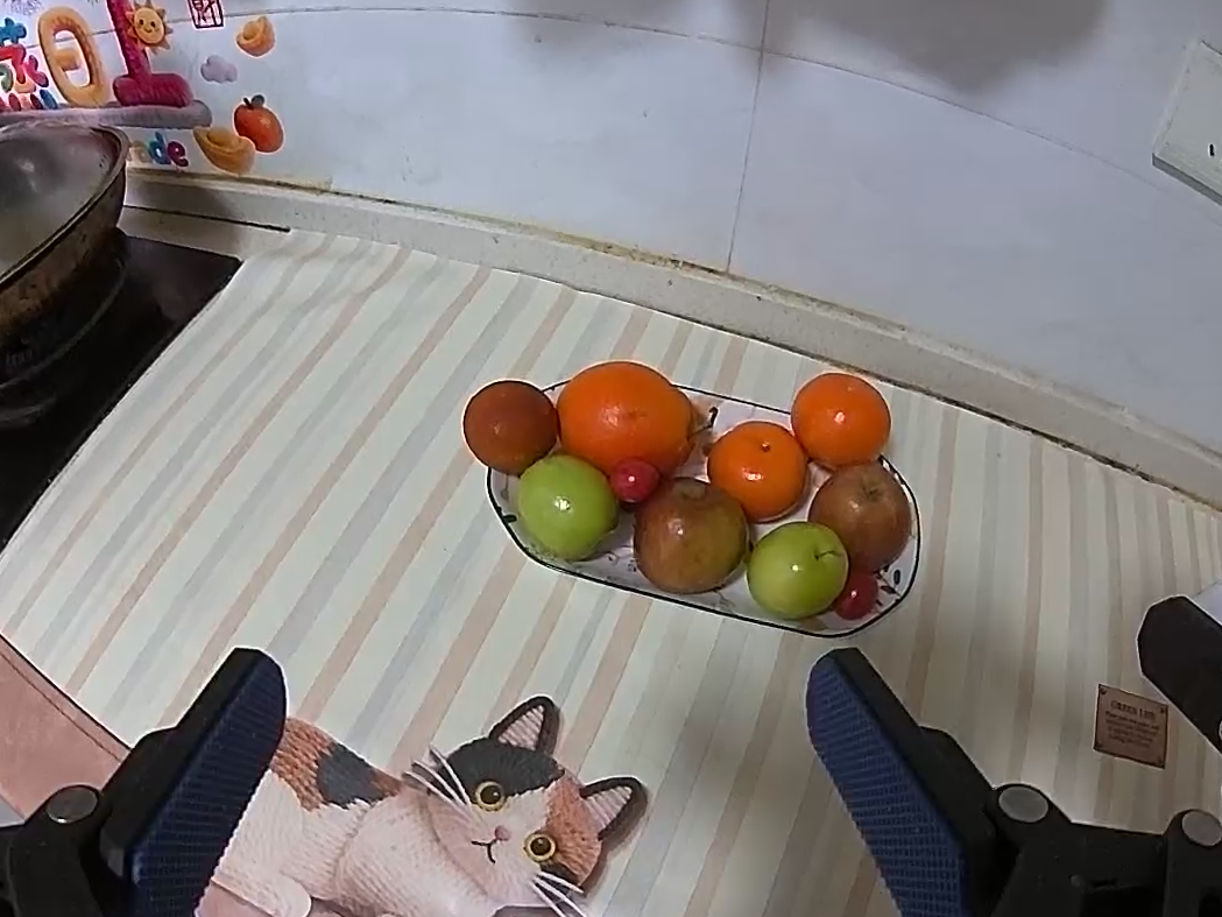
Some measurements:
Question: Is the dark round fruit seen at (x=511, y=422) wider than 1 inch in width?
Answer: Yes

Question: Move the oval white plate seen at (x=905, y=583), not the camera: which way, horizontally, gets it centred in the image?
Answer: Left

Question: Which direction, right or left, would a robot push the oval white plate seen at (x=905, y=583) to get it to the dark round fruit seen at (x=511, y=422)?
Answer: Left

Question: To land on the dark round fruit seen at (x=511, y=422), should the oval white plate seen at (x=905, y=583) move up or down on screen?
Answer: Up

